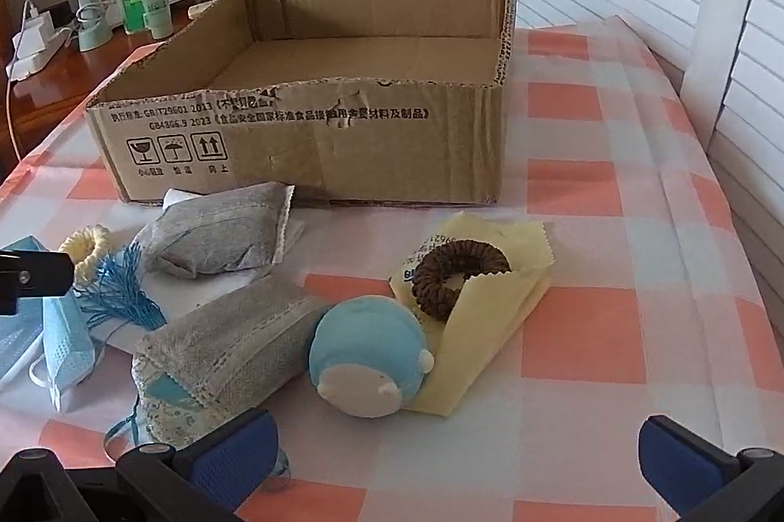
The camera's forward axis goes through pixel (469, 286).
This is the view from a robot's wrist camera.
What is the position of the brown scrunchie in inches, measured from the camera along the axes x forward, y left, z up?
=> (10.9, -0.2, 0.6)
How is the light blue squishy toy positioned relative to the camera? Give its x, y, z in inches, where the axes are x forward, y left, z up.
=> (8.0, 1.3, -1.1)
